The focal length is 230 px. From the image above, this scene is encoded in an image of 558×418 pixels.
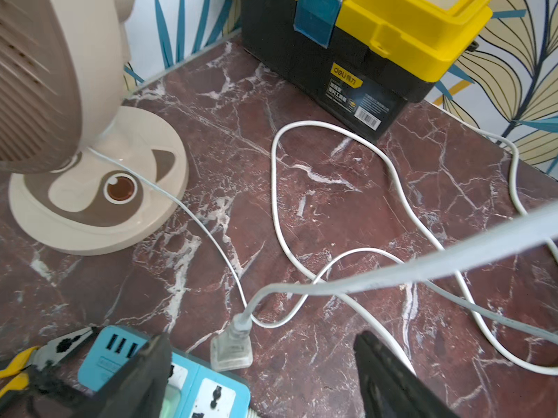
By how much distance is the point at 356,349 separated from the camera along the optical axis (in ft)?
0.316

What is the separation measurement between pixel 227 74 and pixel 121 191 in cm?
29.1

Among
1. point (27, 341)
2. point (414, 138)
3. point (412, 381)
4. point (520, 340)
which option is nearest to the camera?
point (412, 381)

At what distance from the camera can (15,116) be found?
134 millimetres

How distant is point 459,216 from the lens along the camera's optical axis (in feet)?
1.270

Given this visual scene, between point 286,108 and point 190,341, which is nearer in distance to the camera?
point 190,341

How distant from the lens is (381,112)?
1.207 feet

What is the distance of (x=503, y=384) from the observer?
0.295 m

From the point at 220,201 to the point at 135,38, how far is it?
308 millimetres

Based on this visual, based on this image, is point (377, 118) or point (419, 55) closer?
point (419, 55)

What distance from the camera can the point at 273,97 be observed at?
43.6 cm

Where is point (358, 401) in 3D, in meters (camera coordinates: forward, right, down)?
(0.262, 0.085, 0.196)

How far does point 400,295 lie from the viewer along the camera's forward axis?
0.319 metres

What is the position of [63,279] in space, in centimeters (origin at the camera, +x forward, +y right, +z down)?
(25.7, -25.5, 7.7)

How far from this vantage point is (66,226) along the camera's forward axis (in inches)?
10.18

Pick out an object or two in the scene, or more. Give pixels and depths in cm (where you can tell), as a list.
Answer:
- light blue power strip (195, 389): 21.5 cm
- translucent plug (231, 349)

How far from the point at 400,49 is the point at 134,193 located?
366 mm

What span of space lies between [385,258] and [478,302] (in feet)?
0.415
